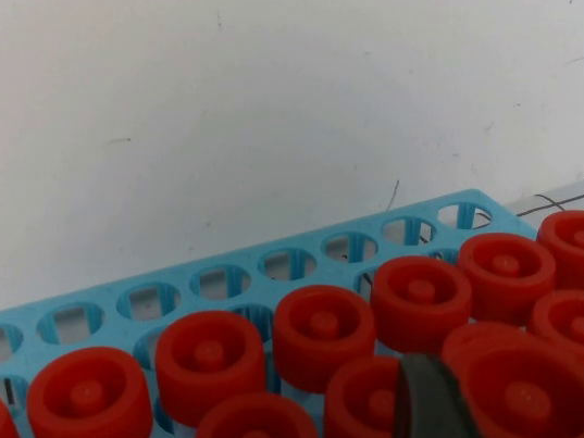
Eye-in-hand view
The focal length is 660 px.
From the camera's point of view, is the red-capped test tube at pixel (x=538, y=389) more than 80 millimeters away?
yep
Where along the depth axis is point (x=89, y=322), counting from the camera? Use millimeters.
approximately 274 millimeters
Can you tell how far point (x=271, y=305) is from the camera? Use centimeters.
approximately 26.7 centimeters
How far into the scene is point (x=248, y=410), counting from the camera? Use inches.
approximately 5.9 inches
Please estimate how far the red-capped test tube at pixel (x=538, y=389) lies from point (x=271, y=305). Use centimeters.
approximately 15.4 centimeters
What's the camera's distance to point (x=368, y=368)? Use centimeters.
approximately 16.3 centimeters
